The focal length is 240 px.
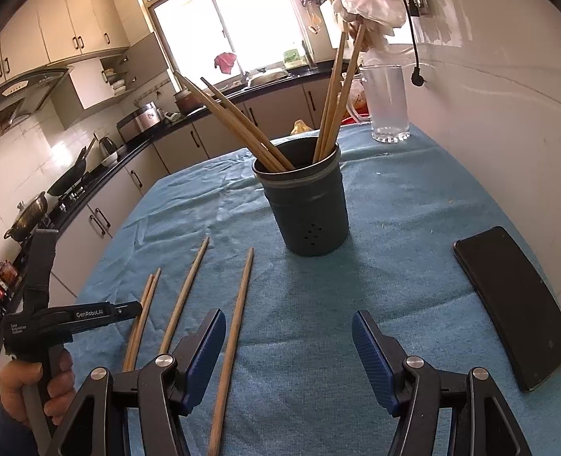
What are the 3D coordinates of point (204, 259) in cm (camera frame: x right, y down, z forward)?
(-9.7, 3.9, 29.7)

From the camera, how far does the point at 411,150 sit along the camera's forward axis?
0.360 metres

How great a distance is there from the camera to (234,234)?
31.8 cm

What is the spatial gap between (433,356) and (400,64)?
0.831 m

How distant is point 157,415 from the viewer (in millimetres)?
44

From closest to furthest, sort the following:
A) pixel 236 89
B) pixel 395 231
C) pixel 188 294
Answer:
pixel 395 231
pixel 188 294
pixel 236 89

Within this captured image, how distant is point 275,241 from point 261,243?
1.7cm

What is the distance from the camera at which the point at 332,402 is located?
0.435ft

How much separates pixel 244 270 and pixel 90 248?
3.557 ft

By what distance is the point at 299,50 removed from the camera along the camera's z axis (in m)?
1.514

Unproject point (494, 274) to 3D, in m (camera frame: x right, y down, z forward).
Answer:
(0.191, 0.036, 0.149)

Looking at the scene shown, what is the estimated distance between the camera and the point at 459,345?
0.419 feet

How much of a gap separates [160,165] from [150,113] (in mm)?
415

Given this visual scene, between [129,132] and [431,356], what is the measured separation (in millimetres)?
1919

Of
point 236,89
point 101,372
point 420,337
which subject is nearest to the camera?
point 101,372

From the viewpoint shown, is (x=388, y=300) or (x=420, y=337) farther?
(x=388, y=300)

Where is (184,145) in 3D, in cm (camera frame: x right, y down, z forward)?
(-66.3, -58.3, 150.6)

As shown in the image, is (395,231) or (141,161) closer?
(395,231)

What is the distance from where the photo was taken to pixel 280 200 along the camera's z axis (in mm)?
209

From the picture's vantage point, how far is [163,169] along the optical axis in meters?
1.586

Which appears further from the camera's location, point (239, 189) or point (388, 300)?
point (239, 189)

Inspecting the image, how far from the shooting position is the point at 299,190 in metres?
0.195

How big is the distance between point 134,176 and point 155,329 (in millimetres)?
1379
